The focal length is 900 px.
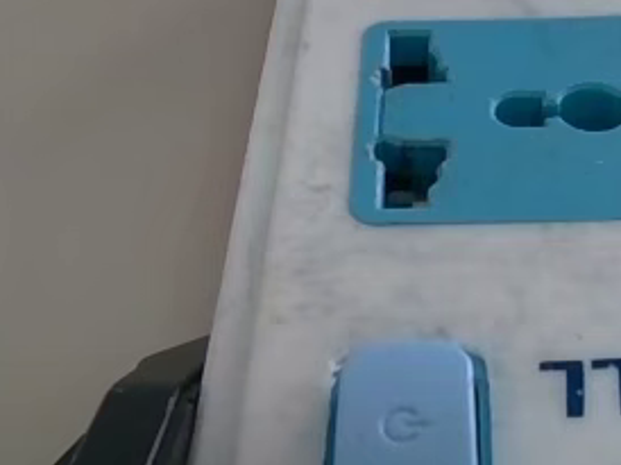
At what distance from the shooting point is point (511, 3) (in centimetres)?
10.1

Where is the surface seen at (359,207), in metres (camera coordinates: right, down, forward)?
(0.005, -0.002, 0.083)

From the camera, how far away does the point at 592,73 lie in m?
0.091

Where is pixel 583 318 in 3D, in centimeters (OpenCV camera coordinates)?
(2.2, 0.7, 7.1)

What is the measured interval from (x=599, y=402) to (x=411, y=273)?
0.065ft

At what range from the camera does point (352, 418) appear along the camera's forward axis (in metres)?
0.066

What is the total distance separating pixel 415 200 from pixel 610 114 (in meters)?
0.023

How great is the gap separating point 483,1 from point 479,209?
0.033m

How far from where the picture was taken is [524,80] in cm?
9.2

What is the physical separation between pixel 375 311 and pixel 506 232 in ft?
0.046

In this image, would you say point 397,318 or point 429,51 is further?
point 429,51

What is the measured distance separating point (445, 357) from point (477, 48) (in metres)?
0.042

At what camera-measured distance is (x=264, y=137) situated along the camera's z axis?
0.095 metres

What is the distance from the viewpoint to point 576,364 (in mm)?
68

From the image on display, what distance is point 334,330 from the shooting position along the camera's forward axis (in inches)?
2.94

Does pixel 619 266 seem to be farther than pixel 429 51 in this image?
No

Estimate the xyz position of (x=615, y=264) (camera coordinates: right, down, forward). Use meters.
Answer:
(0.026, 0.003, 0.074)

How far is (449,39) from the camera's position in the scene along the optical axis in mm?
98

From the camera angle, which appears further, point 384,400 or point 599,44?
point 599,44

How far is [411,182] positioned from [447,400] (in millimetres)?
30

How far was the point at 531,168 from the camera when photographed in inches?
3.28
